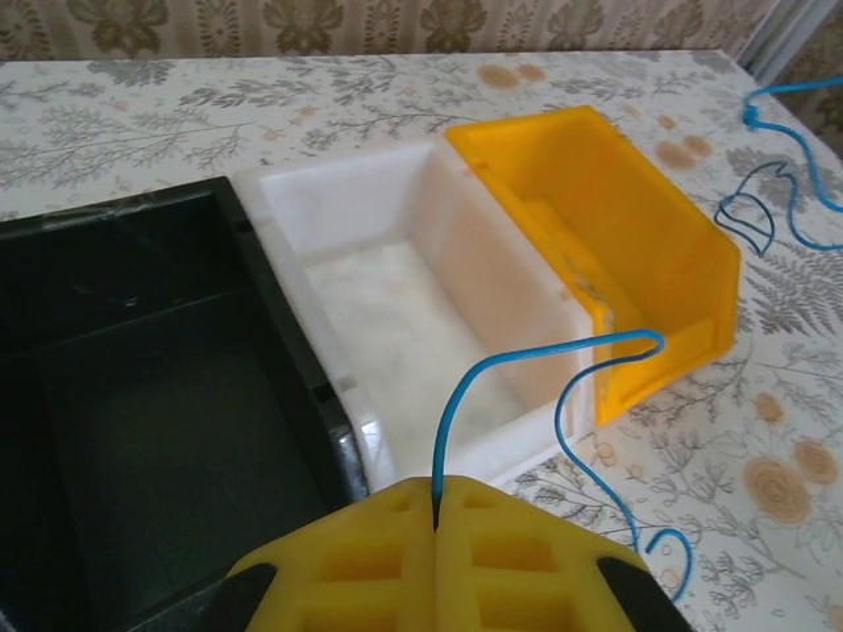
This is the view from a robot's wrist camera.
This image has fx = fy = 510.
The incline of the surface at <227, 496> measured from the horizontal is 0°.
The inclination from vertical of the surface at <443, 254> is 1°.
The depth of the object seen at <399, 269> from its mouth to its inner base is 7.8 centimetres.
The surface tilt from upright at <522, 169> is 0°.
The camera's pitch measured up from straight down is 35°.
